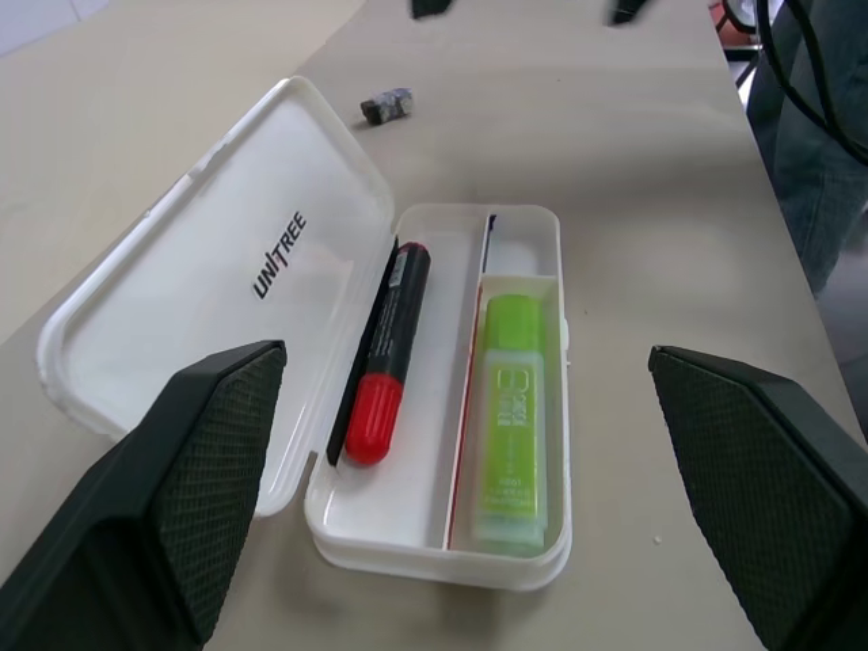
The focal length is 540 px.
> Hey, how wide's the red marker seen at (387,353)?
1.7 centimeters
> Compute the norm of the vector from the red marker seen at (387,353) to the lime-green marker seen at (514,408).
5.6 centimeters
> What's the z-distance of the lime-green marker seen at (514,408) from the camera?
19.9 centimeters
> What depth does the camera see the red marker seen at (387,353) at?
21.9 centimeters
